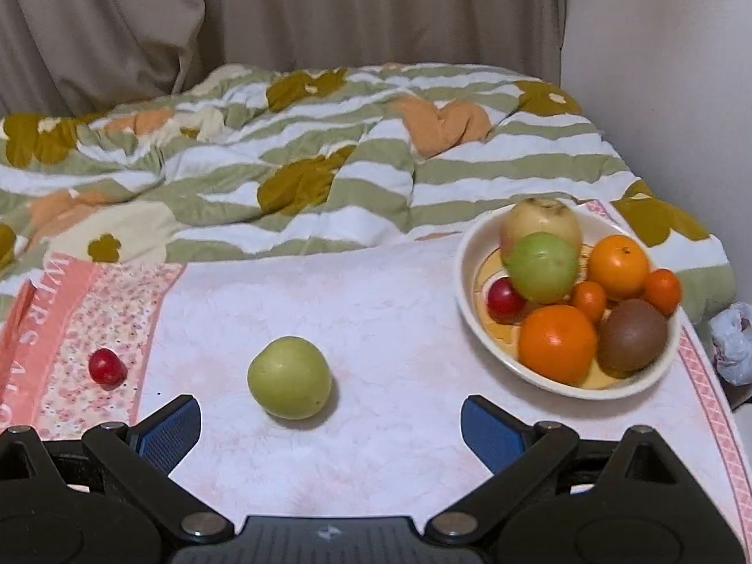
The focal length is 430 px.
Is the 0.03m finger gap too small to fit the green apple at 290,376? yes
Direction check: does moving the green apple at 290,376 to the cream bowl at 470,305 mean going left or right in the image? right
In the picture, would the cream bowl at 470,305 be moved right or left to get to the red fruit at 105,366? left
